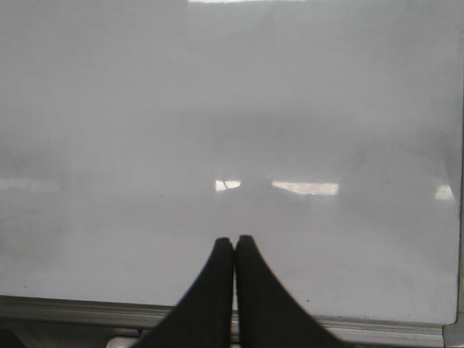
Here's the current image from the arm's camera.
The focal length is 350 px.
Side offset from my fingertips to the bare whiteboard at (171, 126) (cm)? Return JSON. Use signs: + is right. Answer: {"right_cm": -5.0}
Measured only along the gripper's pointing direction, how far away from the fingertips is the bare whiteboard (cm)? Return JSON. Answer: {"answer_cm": 18.5}
